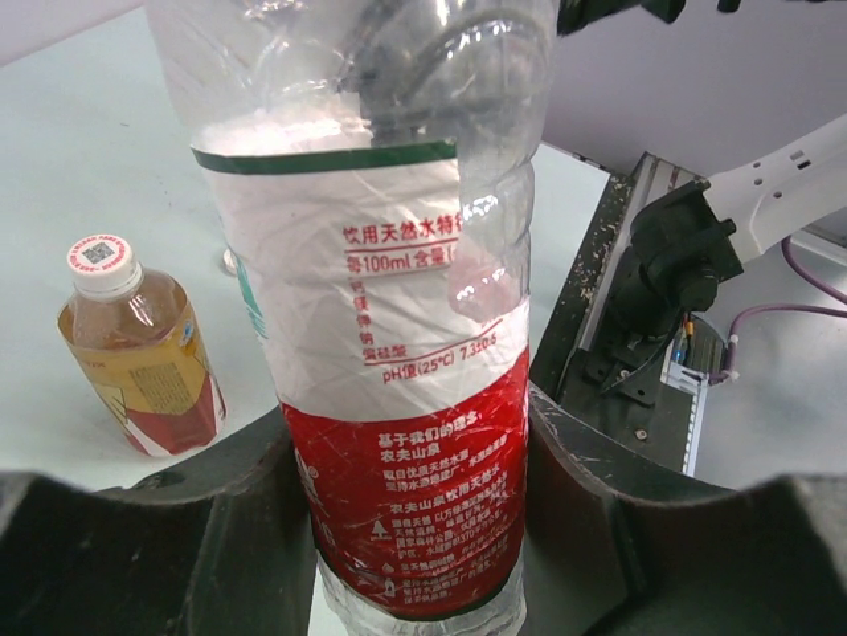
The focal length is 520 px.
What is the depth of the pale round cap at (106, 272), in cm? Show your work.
Real span ≈ 3.4 cm
Opposite edges: (94, 234), (115, 297)
Span in pixels = √((115 − 94)² + (297 − 234)²) = 66 px
Depth = focal length × real span ÷ span in pixels = 520 × 3.4 ÷ 66 = 26.8 cm
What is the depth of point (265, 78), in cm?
6.4
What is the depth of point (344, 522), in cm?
9.3
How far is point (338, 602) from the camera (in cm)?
10.8
